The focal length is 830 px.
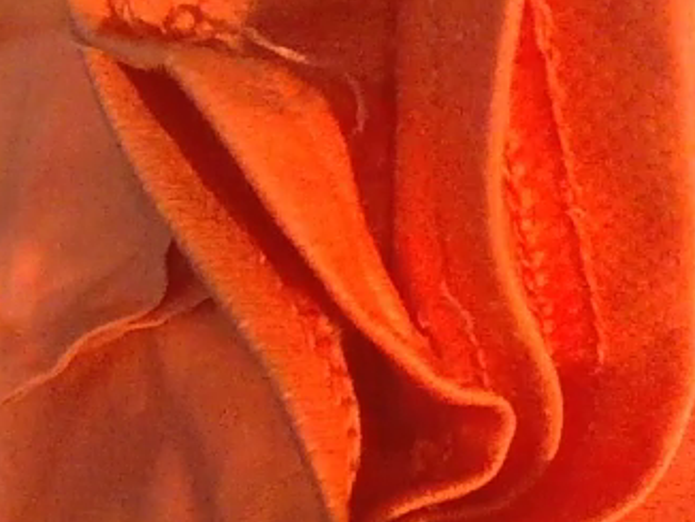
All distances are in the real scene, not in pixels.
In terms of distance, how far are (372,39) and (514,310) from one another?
29mm

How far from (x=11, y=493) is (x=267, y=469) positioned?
11.7cm

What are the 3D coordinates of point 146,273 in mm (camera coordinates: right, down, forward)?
(-59, 4, 244)

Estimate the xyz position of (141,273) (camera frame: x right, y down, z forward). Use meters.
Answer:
(-0.061, 0.004, 0.245)

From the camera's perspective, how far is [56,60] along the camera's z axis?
26.9 centimetres

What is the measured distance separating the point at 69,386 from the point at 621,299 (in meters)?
0.23

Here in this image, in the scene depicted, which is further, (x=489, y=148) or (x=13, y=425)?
(x=13, y=425)

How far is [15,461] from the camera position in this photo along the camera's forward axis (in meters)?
0.28

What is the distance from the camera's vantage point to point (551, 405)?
3.02 inches

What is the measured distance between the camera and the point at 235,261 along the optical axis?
74mm

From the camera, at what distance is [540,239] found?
78mm

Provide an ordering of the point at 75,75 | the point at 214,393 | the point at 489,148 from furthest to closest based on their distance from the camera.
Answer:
the point at 75,75 > the point at 214,393 > the point at 489,148

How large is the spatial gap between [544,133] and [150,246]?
0.18 meters

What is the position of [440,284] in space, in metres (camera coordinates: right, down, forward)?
(0.009, 0.002, 0.078)

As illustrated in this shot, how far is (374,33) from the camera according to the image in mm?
81

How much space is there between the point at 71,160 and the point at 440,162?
0.21 m

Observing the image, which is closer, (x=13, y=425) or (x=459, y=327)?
(x=459, y=327)

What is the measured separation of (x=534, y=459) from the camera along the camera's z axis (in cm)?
7.9

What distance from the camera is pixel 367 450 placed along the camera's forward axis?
0.08 meters

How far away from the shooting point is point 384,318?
7.4cm

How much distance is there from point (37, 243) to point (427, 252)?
0.22 meters

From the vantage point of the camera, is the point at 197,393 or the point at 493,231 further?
the point at 197,393

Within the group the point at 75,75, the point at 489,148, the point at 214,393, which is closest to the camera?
the point at 489,148
